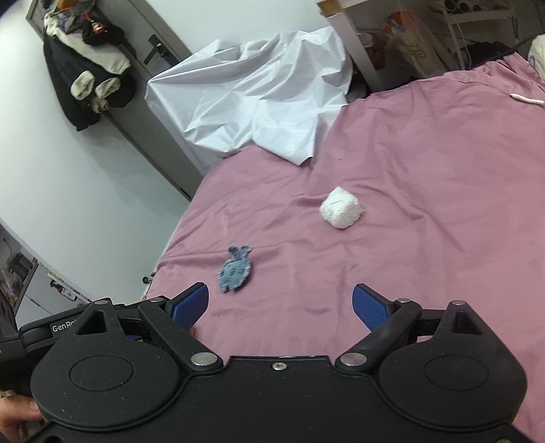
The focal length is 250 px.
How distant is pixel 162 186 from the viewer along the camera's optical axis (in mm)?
1556

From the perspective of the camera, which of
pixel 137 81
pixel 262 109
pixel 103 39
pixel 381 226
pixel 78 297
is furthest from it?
pixel 78 297

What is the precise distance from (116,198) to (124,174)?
0.166 metres

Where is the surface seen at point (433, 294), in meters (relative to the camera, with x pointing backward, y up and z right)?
(-0.178, -0.058, 0.128)

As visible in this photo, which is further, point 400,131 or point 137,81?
point 137,81

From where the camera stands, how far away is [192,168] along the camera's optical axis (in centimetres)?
146.9

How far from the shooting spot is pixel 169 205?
62.26 inches

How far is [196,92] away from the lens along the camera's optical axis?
2.295 feet

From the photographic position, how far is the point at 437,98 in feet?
1.068

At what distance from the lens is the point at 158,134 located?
1298mm

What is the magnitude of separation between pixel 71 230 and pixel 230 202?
111.8 cm

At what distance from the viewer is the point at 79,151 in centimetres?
107.0

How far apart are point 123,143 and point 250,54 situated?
109.3cm

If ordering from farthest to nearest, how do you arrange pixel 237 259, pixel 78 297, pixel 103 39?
pixel 78 297 → pixel 103 39 → pixel 237 259

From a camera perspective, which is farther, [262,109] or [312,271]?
[262,109]

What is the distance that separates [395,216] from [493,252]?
114mm

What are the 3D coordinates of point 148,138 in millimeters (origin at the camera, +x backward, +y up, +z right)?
(-1343, 525, -796)

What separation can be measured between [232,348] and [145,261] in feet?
4.363

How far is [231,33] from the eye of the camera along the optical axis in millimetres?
787

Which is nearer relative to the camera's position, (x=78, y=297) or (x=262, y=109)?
(x=262, y=109)

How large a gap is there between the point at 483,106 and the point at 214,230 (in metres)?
0.523

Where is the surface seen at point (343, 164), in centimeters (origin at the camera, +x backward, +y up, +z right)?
(-37.1, 9.1, 9.7)

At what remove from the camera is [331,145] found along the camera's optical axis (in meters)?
0.408
